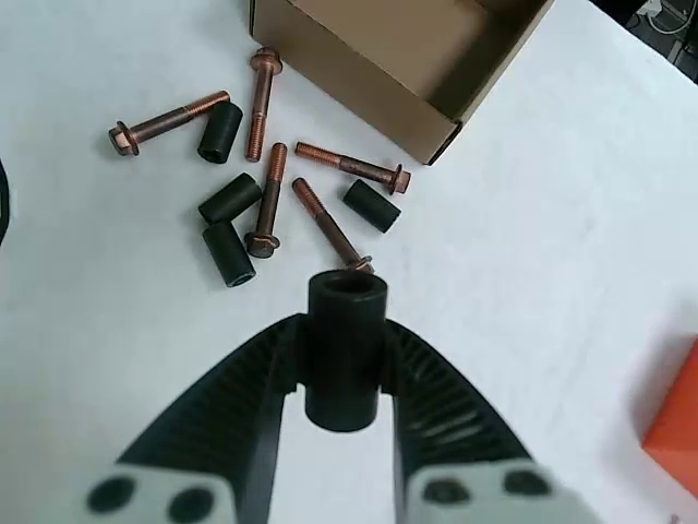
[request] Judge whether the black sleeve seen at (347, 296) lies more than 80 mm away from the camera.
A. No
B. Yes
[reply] B
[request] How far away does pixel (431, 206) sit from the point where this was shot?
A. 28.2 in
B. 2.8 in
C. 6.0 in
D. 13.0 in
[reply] D
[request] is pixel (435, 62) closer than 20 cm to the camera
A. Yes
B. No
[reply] B
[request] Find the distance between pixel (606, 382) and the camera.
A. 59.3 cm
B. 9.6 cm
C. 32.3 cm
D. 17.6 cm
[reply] C
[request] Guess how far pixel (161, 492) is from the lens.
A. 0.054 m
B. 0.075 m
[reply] B
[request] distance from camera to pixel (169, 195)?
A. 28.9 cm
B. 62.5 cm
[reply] A
